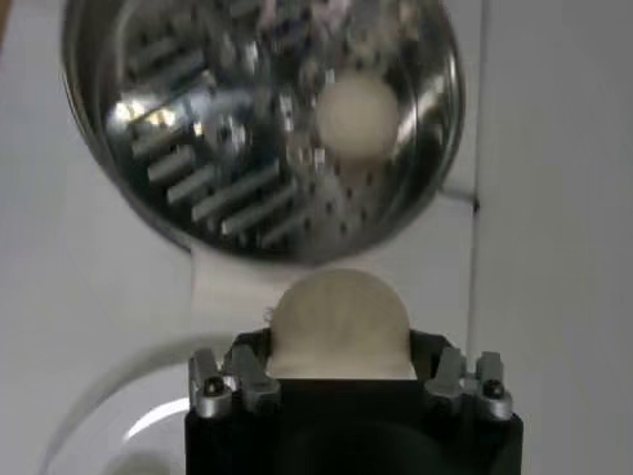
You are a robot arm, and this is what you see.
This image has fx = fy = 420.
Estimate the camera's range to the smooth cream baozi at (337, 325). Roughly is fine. About 0.21 m.
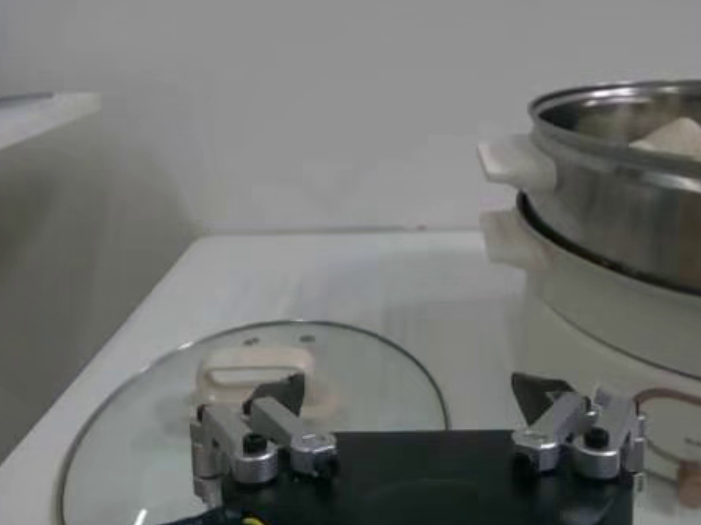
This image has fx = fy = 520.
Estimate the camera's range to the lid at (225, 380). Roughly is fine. About 0.38 m.
